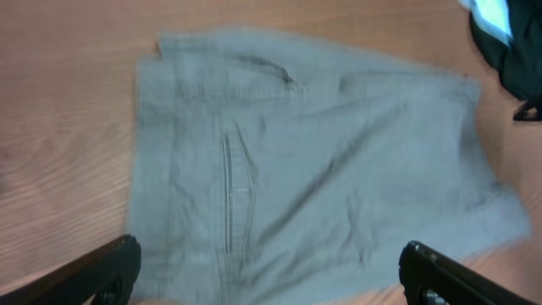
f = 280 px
| TCP lateral offset to the grey cloth at x=309, y=163 | 4.8 cm to the right |
| fingertip advance needed to reach the grey cloth at x=309, y=163 | 24.0 cm |
